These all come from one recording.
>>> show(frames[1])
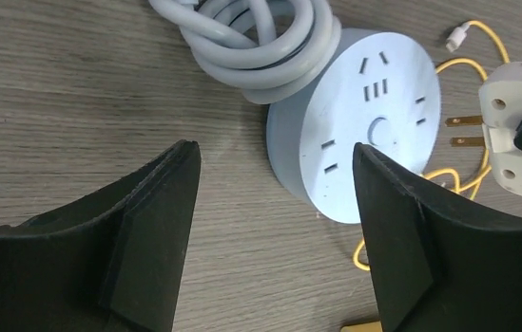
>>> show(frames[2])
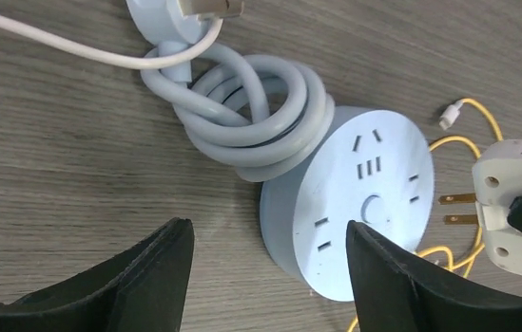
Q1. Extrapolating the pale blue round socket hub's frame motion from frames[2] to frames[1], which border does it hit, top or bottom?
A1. Top.

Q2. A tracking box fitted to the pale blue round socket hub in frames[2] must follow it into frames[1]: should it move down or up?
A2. Up.

